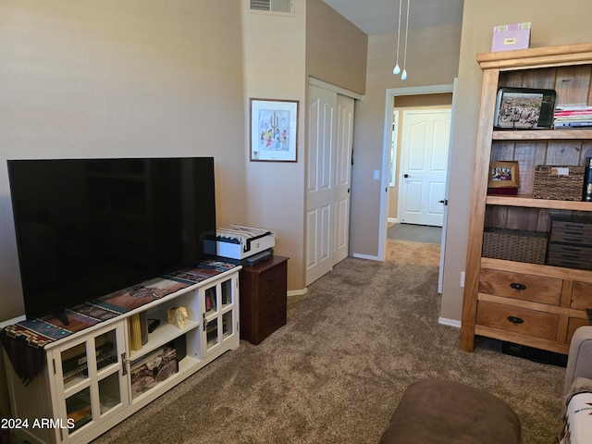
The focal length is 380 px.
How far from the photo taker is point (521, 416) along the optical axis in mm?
2076

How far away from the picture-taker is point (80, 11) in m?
2.03

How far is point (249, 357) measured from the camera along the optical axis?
263 centimetres

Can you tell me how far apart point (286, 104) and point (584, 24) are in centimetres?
217

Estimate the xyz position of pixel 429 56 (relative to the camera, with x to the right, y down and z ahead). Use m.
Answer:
(1.51, -1.87, 4.36)

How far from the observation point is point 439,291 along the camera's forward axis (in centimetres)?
392

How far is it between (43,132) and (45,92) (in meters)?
0.20

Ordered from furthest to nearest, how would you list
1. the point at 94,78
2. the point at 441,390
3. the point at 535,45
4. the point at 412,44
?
the point at 412,44
the point at 535,45
the point at 94,78
the point at 441,390

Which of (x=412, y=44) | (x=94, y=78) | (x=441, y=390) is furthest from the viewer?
(x=412, y=44)

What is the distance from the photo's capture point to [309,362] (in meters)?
2.59

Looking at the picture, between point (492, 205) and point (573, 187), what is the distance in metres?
0.56

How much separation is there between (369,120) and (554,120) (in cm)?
255

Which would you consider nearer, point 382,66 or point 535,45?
point 535,45

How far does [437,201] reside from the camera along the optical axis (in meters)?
7.36

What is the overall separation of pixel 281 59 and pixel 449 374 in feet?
9.15

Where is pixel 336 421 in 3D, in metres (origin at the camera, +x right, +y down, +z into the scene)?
(0.21, 1.05, 2.03)

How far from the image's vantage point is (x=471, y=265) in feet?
8.75

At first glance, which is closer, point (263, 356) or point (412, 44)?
point (263, 356)

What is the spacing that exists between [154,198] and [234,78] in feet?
4.80

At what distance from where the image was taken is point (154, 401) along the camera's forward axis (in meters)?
2.16

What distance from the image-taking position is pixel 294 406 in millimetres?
2141

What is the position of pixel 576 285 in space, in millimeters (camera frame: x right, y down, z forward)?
(1772, 400, 2426)

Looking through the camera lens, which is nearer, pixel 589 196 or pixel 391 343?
pixel 589 196
